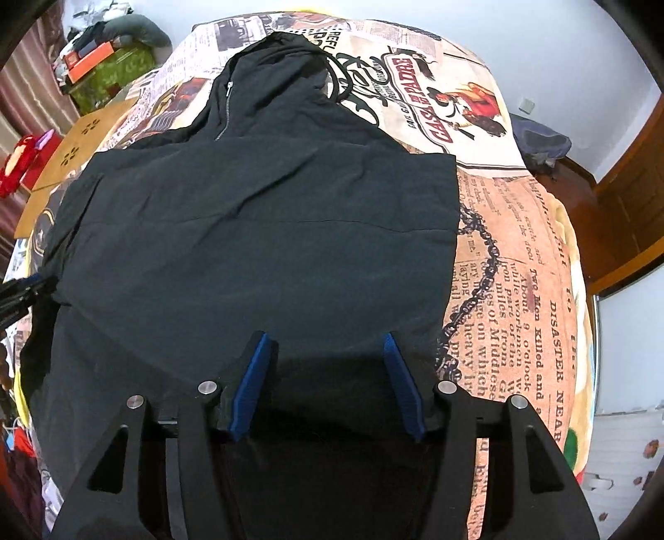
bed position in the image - x=519, y=249
